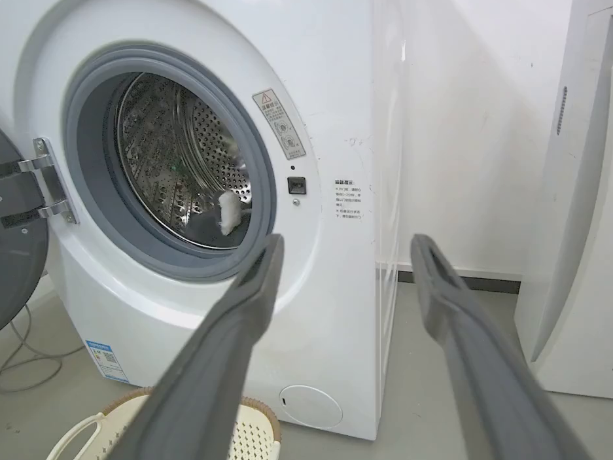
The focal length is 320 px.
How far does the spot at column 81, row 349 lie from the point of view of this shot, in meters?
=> Roughly 0.891 meters
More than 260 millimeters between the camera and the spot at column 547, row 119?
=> Yes
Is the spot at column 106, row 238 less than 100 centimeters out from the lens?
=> Yes
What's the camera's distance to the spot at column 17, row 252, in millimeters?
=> Roughly 523 millimeters
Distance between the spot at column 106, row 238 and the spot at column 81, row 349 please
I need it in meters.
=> Roughly 0.509 meters
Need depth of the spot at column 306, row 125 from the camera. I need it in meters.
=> Roughly 0.342 meters
